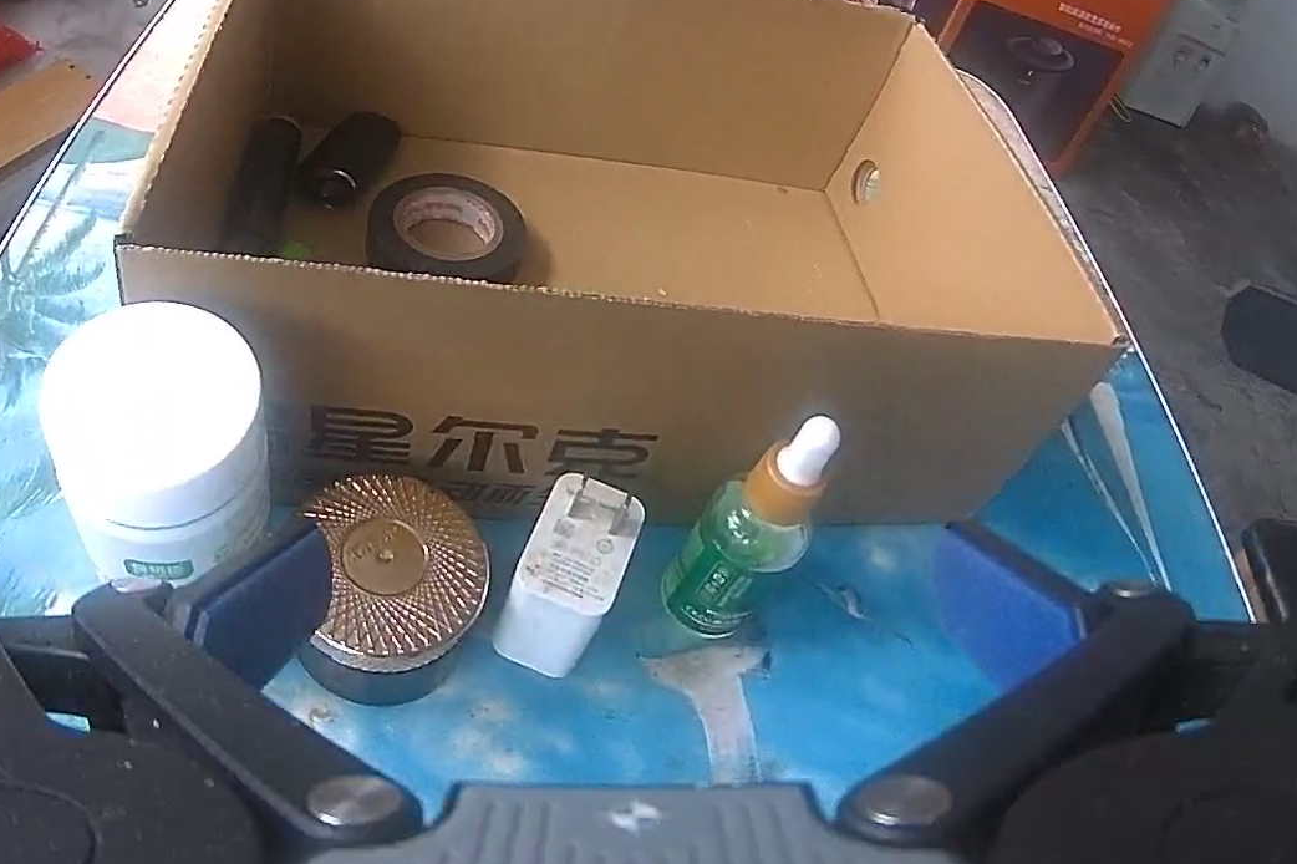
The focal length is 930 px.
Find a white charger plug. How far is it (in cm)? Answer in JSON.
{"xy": [570, 573], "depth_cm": 25.9}
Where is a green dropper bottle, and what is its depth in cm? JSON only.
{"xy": [747, 535], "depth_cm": 27.2}
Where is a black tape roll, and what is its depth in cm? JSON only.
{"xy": [448, 227], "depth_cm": 41.1}
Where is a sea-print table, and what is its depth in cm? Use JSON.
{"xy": [809, 672], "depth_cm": 30.9}
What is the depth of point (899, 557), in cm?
35.6
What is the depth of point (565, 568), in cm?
26.1
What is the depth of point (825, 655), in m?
0.316
